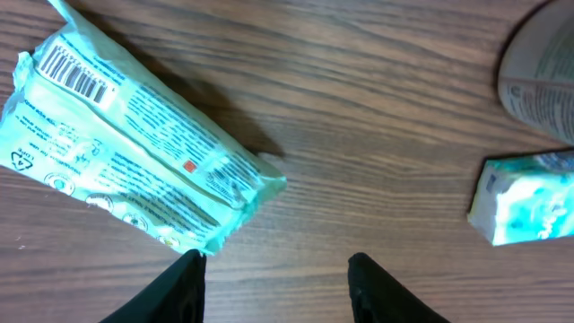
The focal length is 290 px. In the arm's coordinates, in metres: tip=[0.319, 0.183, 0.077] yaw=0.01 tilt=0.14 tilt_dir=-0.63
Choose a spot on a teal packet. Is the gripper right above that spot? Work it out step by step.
Teal packet: at (106, 137)
Where the gripper would land: (271, 170)
Gap right in the image ≈ -0.072 m
Gap up in the image ≈ 0.024 m
Image right, in the arm's axes = (cos(yaw), sin(yaw)) = (cos(0.01), sin(0.01)) = (1.000, 0.010)
Image up, in the arm's axes = (-sin(yaw), cos(yaw)) = (-0.010, 1.000)
Move = gap right · image right + gap up · image up = -0.072 · (1.000, 0.010) + 0.024 · (-0.010, 1.000) = (-0.072, 0.023) m
Target = tip + move = (0.319, 0.183) + (-0.072, 0.023) = (0.247, 0.206) m
Distance to move = √((-0.072)² + 0.023²) = 0.076 m
Lined up (within 0.02 m)? 0.076 ≥ 0.02, so no
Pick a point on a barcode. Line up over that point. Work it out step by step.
Barcode: at (63, 68)
Where the gripper would land: (271, 170)
Gap right in the image ≈ -0.078 m
Gap up in the image ≈ 0.054 m
Image right, in the arm's axes = (cos(yaw), sin(yaw)) = (cos(0.01), sin(0.01)) = (1.000, 0.010)
Image up, in the arm's axes = (-sin(yaw), cos(yaw)) = (-0.010, 1.000)
Move = gap right · image right + gap up · image up = -0.078 · (1.000, 0.010) + 0.054 · (-0.010, 1.000) = (-0.079, 0.053) m
Target = tip + move = (0.319, 0.183) + (-0.079, 0.053) = (0.240, 0.236) m
Distance to move = √((-0.079)² + 0.053²) = 0.095 m
Lined up before moving (within 0.02 m)? 0.095 ≥ 0.02, so no
